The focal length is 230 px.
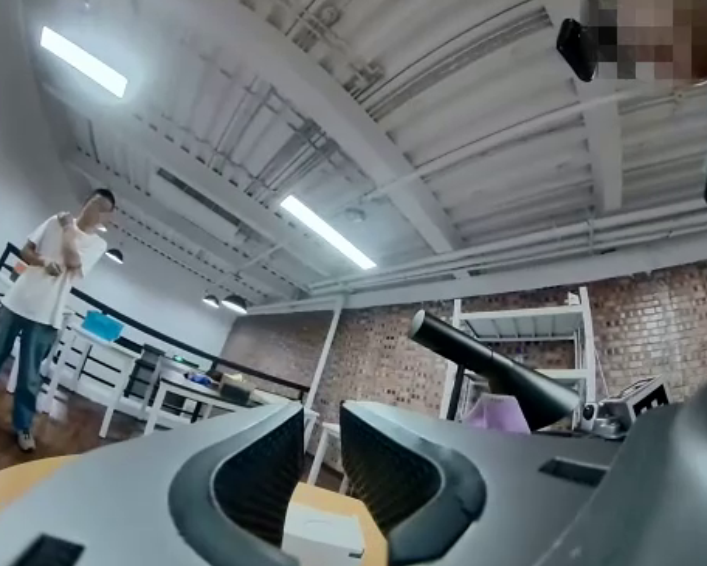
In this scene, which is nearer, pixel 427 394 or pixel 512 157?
pixel 512 157

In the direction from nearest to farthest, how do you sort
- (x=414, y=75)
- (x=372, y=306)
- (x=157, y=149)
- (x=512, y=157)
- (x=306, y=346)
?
1. (x=414, y=75)
2. (x=512, y=157)
3. (x=157, y=149)
4. (x=372, y=306)
5. (x=306, y=346)

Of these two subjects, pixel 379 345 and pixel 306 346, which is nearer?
pixel 379 345

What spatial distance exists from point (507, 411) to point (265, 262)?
14.320ft

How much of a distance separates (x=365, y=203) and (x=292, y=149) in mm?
946

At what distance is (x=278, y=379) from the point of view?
9.436 feet

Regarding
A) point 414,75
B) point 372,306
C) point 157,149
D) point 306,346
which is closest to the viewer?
point 414,75

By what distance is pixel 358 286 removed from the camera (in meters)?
3.376

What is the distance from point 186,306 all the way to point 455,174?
5.500 m

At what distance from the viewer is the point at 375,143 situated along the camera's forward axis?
1605mm

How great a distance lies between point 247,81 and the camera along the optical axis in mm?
1441

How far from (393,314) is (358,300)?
0.690 m

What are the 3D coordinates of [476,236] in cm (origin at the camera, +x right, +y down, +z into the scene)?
(140.8, -52.1, 252.8)

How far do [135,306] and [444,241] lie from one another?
5736mm

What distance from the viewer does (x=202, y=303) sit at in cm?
471.1

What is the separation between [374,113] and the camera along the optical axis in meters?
1.616

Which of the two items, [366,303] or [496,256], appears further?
[366,303]

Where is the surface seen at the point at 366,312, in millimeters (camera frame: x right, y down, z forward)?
(192, 423, 3361)

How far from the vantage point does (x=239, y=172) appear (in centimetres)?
239.7

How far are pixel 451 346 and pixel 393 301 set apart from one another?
9.399 ft

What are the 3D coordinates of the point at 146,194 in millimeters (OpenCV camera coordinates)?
(-3551, -1560, 2999)

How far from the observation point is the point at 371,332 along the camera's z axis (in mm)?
3128

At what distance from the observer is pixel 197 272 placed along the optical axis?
14.918ft
